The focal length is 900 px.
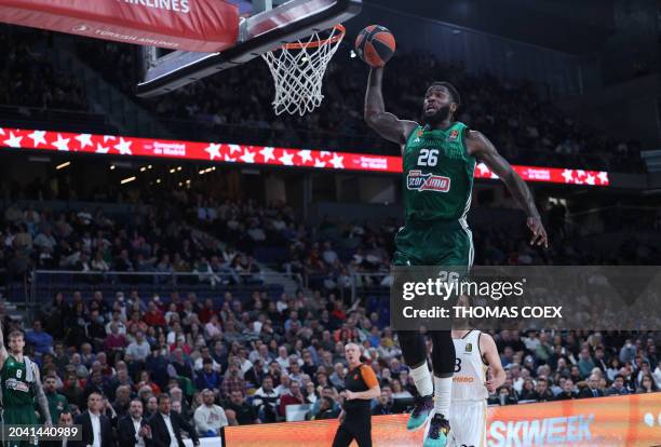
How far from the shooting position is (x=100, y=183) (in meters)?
25.6

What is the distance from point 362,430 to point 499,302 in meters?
13.0

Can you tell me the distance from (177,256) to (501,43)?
22.7 m

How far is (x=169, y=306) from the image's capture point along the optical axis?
17391 mm

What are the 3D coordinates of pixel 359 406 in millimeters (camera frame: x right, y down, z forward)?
(326, 2082, 10289)

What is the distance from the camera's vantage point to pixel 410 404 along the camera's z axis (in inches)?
564

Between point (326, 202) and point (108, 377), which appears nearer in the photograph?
point (108, 377)

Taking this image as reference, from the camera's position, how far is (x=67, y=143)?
66.0ft

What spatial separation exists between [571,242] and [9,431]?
83.1 ft

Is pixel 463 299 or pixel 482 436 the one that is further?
pixel 482 436

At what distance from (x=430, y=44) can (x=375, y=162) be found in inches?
517

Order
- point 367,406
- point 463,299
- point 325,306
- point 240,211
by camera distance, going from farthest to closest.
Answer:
point 240,211 → point 325,306 → point 367,406 → point 463,299

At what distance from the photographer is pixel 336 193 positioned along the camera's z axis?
1201 inches

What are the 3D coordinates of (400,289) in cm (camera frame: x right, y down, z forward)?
(45, 43, 587)

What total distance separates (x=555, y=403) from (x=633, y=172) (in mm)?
19533

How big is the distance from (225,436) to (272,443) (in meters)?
0.71

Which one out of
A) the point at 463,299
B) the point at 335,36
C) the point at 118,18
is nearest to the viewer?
the point at 463,299

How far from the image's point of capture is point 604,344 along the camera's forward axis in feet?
71.1

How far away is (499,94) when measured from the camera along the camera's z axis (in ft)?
106

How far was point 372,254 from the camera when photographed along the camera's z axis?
24672 millimetres

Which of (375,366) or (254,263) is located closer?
(375,366)

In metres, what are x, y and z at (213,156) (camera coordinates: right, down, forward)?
(-2.87, -1.65, 22.17)

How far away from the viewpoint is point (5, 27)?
22.3 meters
